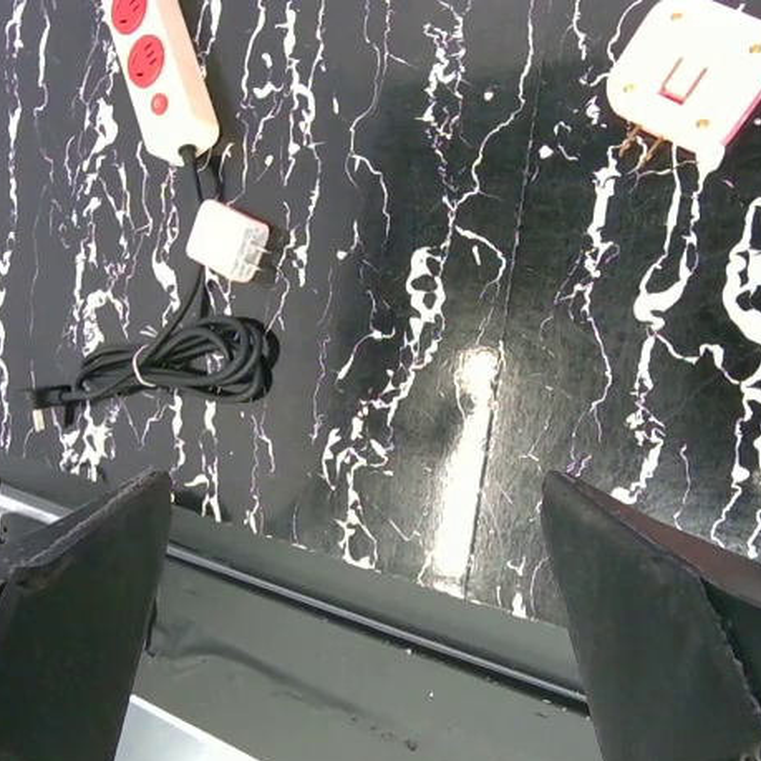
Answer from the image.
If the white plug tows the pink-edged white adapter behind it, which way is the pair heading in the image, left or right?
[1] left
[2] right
1
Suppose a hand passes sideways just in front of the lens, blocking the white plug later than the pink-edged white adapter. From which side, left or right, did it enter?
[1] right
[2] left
1
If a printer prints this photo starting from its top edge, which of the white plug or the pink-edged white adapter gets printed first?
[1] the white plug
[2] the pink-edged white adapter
2
